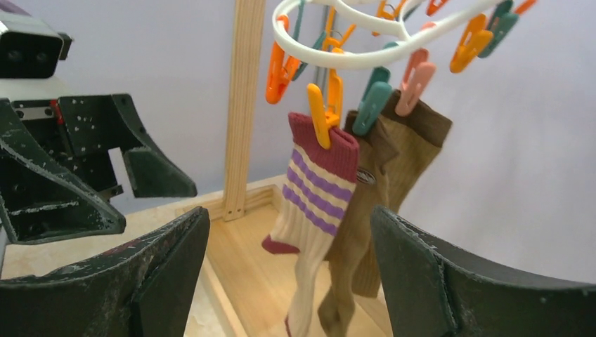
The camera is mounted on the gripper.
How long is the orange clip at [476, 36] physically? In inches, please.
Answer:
2.3
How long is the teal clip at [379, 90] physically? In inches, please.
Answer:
2.2
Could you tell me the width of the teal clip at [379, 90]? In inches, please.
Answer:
0.7
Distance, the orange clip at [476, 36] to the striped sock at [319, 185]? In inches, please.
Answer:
7.8
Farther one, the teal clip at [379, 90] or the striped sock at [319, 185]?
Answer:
striped sock
